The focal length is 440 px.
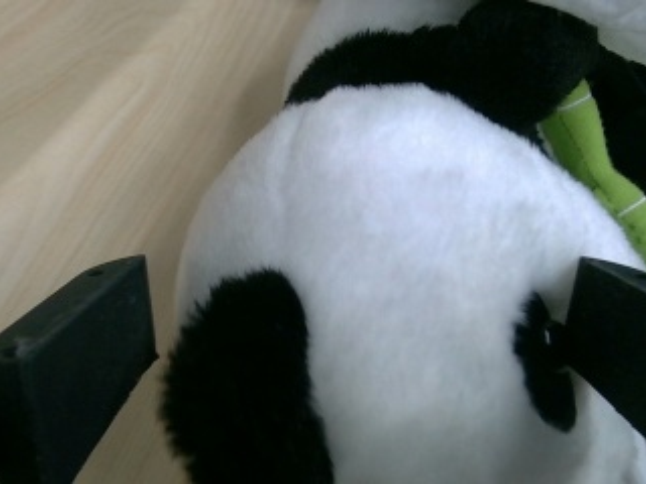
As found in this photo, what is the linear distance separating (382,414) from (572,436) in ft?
0.120

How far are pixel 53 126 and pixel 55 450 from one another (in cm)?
16.3

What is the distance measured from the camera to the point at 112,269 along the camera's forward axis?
84mm

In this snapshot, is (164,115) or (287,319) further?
(164,115)

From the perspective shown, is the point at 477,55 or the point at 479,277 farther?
the point at 477,55

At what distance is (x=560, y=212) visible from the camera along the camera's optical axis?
0.101 meters

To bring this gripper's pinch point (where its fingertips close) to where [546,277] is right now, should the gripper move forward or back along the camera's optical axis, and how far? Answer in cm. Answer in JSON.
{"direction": "back", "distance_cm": 2.2}

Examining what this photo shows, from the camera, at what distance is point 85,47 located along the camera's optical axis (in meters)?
0.207

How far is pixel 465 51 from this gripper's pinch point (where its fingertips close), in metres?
0.069

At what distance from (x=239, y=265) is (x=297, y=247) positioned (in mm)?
15

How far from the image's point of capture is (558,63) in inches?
4.73

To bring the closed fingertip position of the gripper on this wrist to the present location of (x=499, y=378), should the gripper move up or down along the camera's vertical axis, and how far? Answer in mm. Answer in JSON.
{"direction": "down", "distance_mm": 23}

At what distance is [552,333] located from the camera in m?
0.090

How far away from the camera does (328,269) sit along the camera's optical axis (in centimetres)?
9.8

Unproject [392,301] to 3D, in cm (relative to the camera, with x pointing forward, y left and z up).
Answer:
(9.6, -1.5, -1.3)

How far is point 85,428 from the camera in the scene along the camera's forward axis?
0.228 feet

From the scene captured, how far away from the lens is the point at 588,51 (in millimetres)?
122

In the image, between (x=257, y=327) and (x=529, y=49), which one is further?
(x=529, y=49)

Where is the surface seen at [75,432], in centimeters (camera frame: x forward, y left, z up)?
(6.6, 3.8, -2.9)

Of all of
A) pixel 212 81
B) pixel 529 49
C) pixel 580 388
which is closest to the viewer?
pixel 580 388

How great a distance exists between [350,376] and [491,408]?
32 mm

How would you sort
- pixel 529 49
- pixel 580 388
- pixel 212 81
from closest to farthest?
pixel 580 388 → pixel 529 49 → pixel 212 81

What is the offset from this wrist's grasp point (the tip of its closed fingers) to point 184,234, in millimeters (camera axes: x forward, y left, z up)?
(69, 67, 9)

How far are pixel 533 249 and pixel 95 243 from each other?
5.91 inches

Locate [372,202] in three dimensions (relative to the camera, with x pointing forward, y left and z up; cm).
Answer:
(10.0, -1.1, 0.9)

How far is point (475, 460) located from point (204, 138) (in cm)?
17.5

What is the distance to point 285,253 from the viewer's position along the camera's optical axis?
101 millimetres
